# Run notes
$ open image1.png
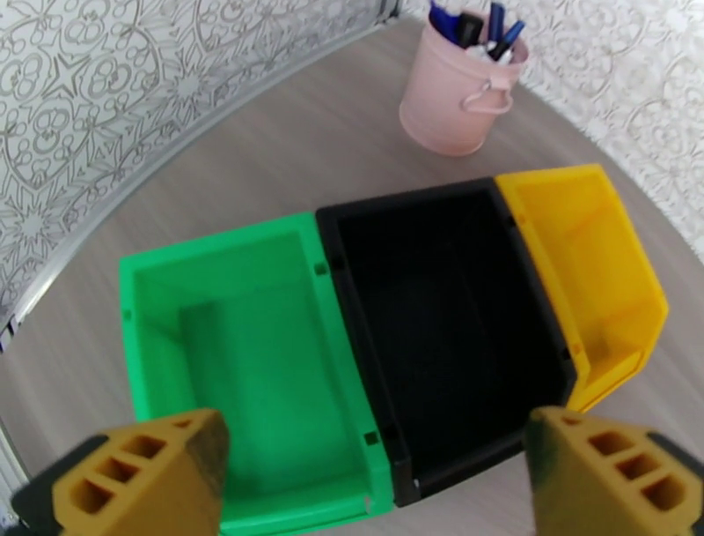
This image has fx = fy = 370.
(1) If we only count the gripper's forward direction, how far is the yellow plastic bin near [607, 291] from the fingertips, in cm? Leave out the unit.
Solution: 16.9
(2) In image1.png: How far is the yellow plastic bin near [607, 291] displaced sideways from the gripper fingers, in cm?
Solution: 20.8 right
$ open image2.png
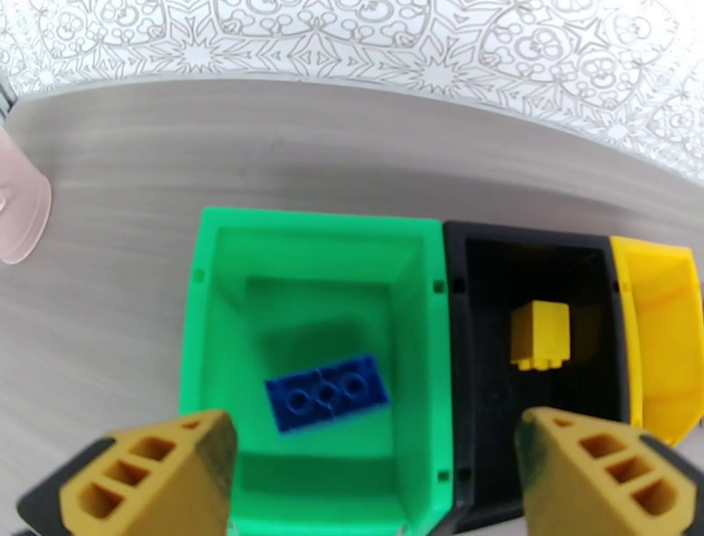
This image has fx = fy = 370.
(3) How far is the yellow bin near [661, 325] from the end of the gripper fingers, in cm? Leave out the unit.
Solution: 29.8
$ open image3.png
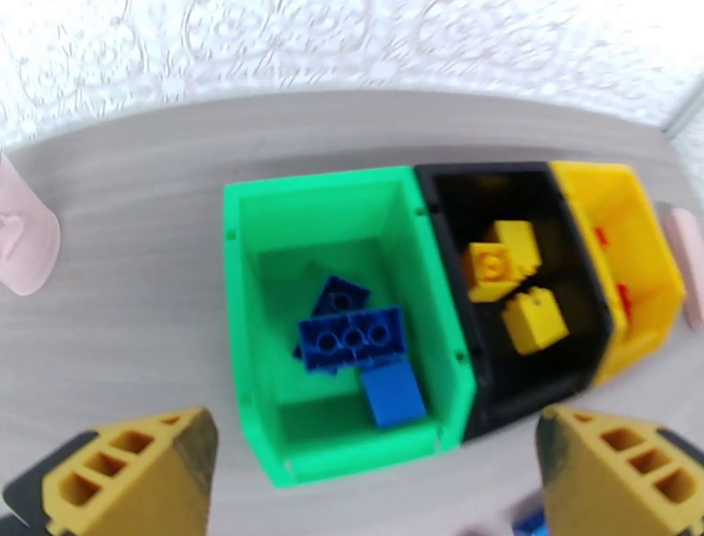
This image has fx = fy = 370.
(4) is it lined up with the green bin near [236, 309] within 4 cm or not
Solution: Nope
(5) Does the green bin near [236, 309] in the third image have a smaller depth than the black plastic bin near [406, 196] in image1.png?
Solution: Yep
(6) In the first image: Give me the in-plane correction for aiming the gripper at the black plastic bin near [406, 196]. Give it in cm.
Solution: 2.0 right, 1.8 up
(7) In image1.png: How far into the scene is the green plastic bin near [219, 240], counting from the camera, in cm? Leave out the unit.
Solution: 19.5
